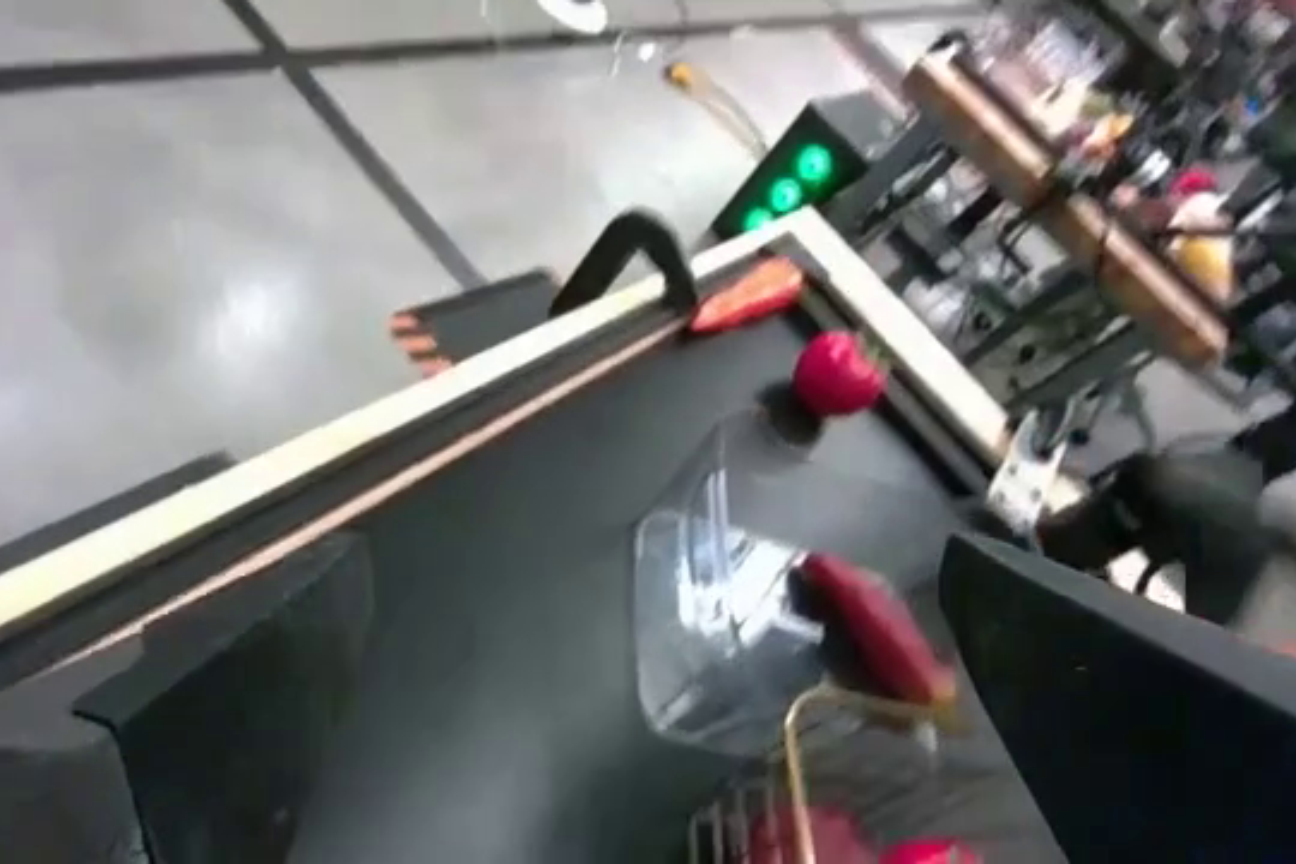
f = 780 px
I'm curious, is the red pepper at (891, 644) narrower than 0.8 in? Nope
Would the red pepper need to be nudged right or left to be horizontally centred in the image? Left
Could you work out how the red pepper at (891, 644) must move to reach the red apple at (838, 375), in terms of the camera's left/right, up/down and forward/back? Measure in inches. Left 0.0 in, then up 7.2 in, then forward 4.2 in
